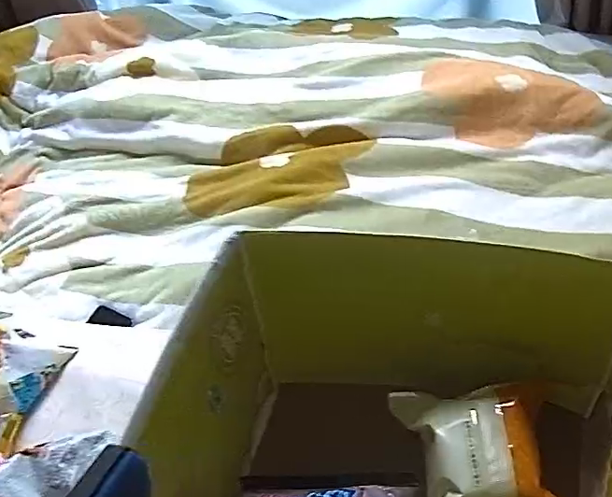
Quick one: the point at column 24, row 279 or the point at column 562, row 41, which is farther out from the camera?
the point at column 562, row 41

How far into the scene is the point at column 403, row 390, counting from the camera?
roughly 41.9 cm

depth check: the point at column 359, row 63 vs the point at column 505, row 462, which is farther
the point at column 359, row 63

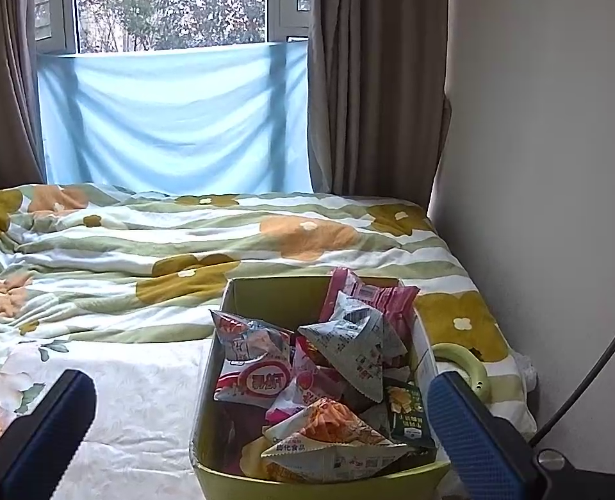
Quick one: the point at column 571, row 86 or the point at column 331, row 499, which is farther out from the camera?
the point at column 571, row 86

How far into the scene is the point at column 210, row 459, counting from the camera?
roughly 37.9 cm

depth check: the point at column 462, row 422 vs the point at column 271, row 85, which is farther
the point at column 271, row 85

